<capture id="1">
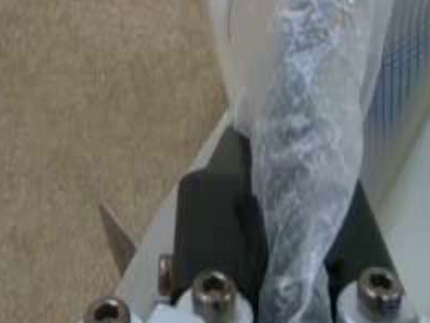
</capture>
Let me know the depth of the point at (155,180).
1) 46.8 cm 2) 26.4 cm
1

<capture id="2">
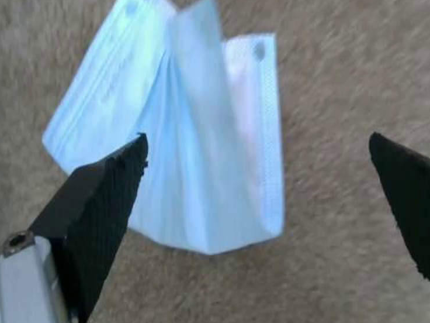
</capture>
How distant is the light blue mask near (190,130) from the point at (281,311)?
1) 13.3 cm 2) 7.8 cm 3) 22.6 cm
2

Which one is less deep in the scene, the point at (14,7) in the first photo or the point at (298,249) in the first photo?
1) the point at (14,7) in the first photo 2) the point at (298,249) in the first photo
2

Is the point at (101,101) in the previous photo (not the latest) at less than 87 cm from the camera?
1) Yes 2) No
1

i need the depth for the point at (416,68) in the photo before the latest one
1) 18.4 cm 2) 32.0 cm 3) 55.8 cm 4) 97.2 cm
1

